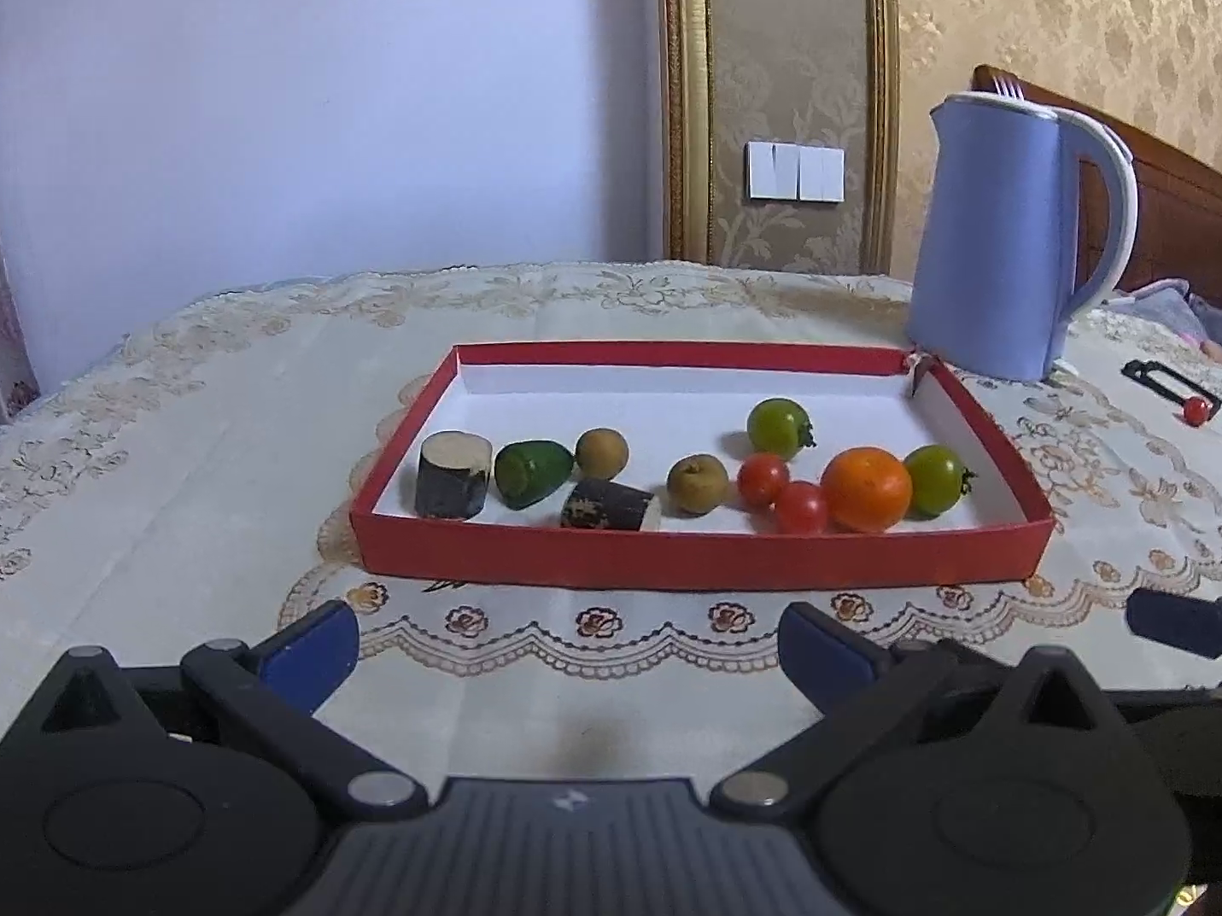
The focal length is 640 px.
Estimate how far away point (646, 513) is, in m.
0.249
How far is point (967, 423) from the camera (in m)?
0.322
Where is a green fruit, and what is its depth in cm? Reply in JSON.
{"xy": [534, 472], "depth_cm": 30.1}
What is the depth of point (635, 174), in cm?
95.1
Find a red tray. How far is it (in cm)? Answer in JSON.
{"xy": [698, 557], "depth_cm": 24.1}
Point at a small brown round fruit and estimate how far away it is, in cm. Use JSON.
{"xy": [602, 452], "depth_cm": 31.0}
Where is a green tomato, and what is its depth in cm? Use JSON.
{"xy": [938, 478], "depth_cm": 27.2}
